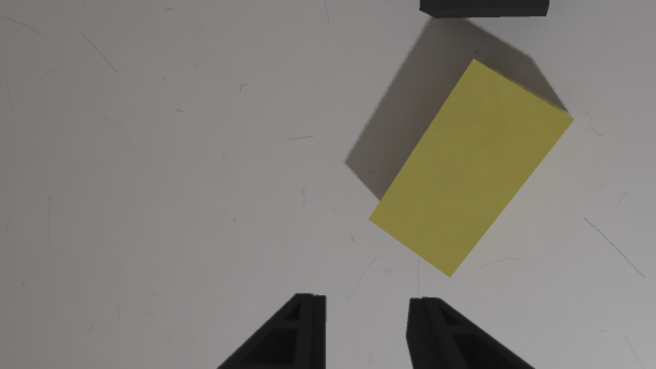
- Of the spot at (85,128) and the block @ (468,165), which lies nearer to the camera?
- the block @ (468,165)
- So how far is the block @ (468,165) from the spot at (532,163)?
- 2.7 cm
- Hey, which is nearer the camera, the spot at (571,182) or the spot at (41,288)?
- the spot at (571,182)
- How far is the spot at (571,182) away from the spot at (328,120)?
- 13.1 cm
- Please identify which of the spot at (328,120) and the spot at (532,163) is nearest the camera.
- the spot at (532,163)
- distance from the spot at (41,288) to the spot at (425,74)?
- 36.1 cm
